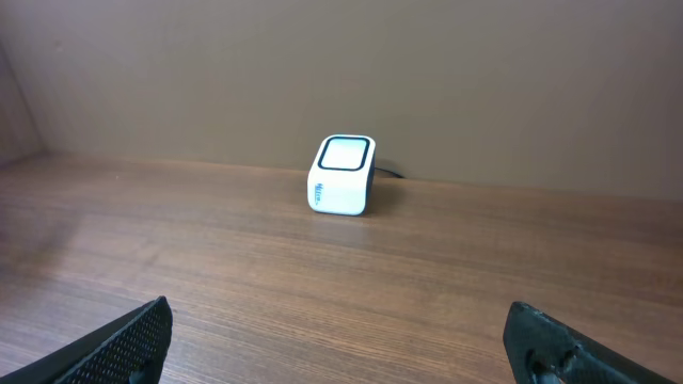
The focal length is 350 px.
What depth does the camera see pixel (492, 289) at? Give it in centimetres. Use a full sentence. Pixel (492, 289) is at a depth of 36.9 centimetres.
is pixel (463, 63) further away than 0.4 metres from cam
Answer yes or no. yes
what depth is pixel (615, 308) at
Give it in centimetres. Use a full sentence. In camera coordinates, pixel (615, 308) has a depth of 33.8 centimetres.
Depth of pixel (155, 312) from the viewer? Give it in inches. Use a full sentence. Pixel (155, 312) lies at roughly 3.4 inches from the camera.
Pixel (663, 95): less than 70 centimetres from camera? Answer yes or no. yes
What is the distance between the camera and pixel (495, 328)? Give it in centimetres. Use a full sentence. In camera coordinates, pixel (495, 328) has a depth of 32.2 centimetres.
